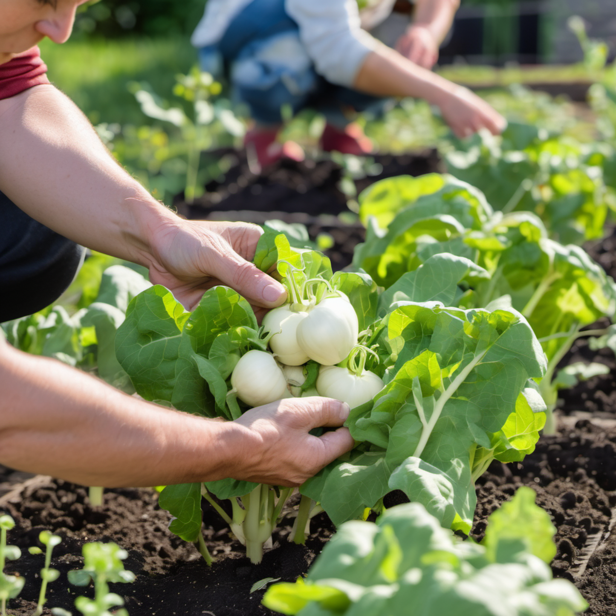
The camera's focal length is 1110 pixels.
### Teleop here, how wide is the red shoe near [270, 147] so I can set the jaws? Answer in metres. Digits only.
0.10

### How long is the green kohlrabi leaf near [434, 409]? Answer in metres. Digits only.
0.32

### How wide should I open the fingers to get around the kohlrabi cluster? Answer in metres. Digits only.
0.16

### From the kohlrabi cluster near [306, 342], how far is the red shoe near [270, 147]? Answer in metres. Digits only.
1.55

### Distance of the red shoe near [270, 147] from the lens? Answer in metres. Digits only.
2.84

